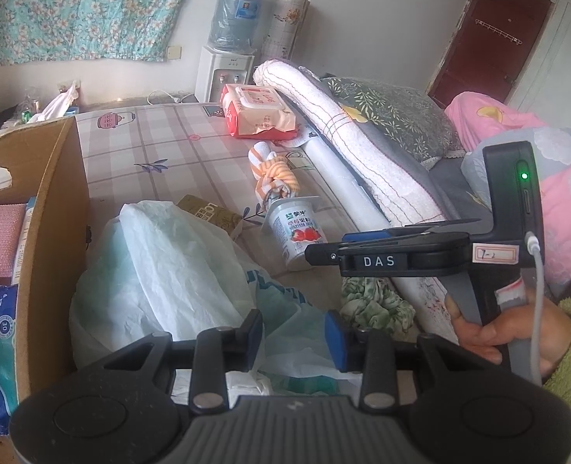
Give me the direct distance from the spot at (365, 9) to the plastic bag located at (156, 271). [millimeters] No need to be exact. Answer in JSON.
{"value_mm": 2331}
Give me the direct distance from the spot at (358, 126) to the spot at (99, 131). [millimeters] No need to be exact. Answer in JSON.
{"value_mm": 454}
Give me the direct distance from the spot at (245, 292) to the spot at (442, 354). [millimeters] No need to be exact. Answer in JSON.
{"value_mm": 119}
